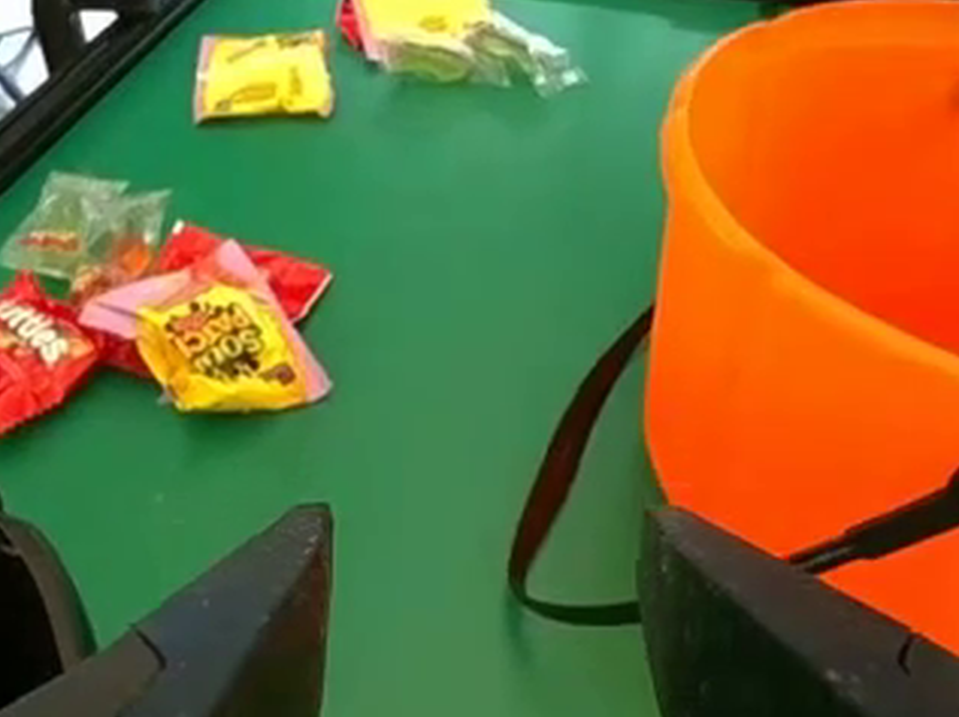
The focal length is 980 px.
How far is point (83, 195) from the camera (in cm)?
45.8
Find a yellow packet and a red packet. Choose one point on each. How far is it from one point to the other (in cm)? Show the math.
Yellow packet: at (216, 349), depth: about 36.7 cm
Red packet: at (13, 349), depth: about 37.9 cm
Gap across the image: about 8.1 cm
Depth gap = 37.9 - 36.7 = 1.2 cm
Straight-line distance = sqrt(gap across the image^2 + depth gap^2) = sqrt(8.1^2 + 1.2^2) = 8.2 cm
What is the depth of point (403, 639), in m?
0.309
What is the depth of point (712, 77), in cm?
28.1
